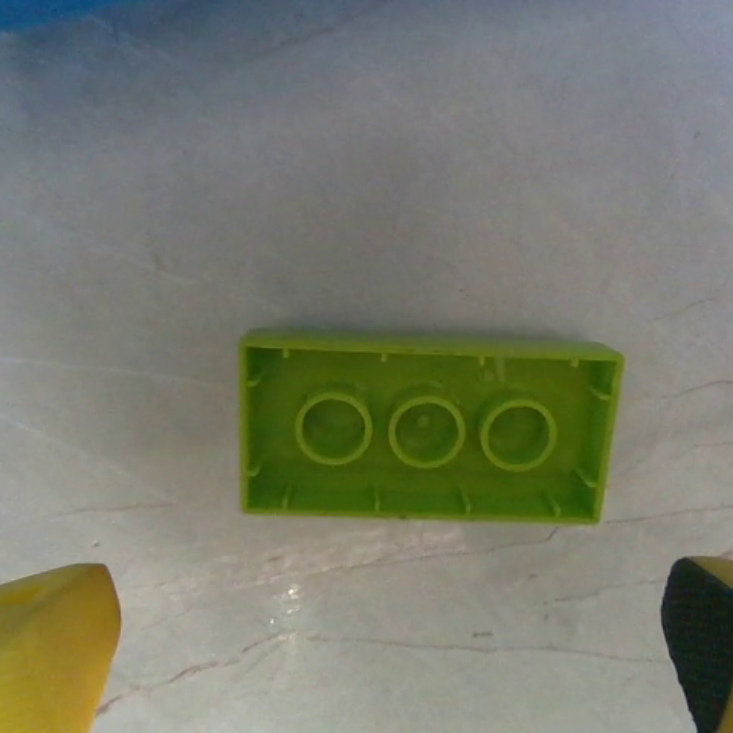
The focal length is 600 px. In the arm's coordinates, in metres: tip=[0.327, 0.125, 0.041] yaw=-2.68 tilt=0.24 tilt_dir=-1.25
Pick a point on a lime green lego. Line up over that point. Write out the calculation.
Lime green lego: at (364, 426)
Going straight down, the gripper lands at: (385, 512)
Gap right in the image ≈ -0.004 m
Gap up in the image ≈ 0.021 m
Image right, in the arm's axes = (cos(yaw), sin(yaw)) = (cos(-2.68), sin(-2.68)) = (-0.895, -0.445)
Image up, in the arm's axes = (-sin(yaw), cos(yaw)) = (0.445, -0.895)
Move = gap right × image right + gap up × image up = -0.004 × (-0.895, -0.445) + 0.021 × (0.445, -0.895) = (0.013, -0.017) m
Target = tip + move = (0.327, 0.125) + (0.013, -0.017) = (0.340, 0.108) m
Length of the move = √(0.013² + (-0.017)²) = 0.021 m
Already lined up (within 0.02 m)? 0.021 ≥ 0.02, so no
